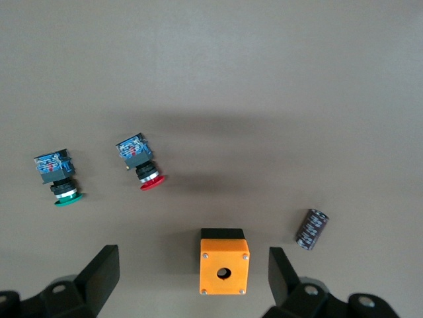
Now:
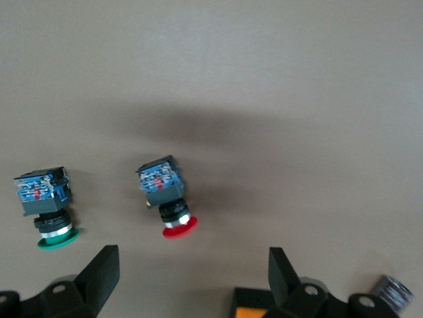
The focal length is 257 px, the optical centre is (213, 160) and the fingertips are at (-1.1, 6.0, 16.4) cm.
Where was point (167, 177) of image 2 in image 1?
[137, 146]
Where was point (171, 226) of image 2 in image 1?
[144, 181]
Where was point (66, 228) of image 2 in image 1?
[72, 191]
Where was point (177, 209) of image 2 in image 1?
[147, 169]
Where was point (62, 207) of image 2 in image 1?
[68, 176]
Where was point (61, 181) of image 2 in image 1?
[66, 158]
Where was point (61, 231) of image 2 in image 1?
[69, 193]
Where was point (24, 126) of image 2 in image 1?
[37, 122]
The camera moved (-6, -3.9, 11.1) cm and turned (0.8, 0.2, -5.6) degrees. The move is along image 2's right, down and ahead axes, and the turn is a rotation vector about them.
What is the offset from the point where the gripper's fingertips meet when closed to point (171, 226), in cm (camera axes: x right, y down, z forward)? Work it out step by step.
Same point in image 1: (144, 181)
Lens distortion: small
Corrected for the turn = (144, 181) rotated by (-0.8, -0.2, 5.6) degrees = (141, 178)
Disparity in y = 178 - 226 = -48 px
Pixels from centre = 178 - 160 = 18 px
Depth = (focal length · move down - pixels from centre · move ahead) / disparity = (257 · (-3.9) - 18 · 11.1) / (-48) = (-1002.3 - 199.8) / (-48) = -1202.1 / (-48) = 25.0 cm
Right of the camera = (x - centre x) · depth / focal length = (171 - 213) · 25.0 / 257 = -4.1 cm
Down from the camera = (y - centre y) · depth / focal length = (226 - 160) · 25.0 / 257 = 6.4 cm
Offset = (right, down, depth) - fingertips = (-4.1, 6.4, 25.0) - (-1.1, 6.0, 16.4) = (-3.0, 0.4, 8.6) cm
Between the fingers? no
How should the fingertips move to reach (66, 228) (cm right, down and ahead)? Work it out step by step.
Same point in image 1: (72, 191)
Lens distortion: small
Corrected for the turn = (72, 191) rotated by (-0.8, -0.2, 5.6) degrees = (68, 181)
Disparity in y = 181 - 228 = -47 px
Pixels from centre = 181 - 160 = 21 px
Depth = (focal length · move down - pixels from centre · move ahead) / disparity = (257 · (-3.9) - 21 · 11.1) / (-47) = (-1002.3 - 233.1) / (-47) = -1235.4 / (-47) = 26.3 cm
Right of the camera ≈ -15.3 cm
Down from the camera ≈ 7.0 cm
Offset = (right, down, depth) - fingertips = (-15.3, 7.0, 26.3) - (-1.1, 6.0, 16.4) = (-14.2, 1.0, 9.9) cm
Between the fingers? no
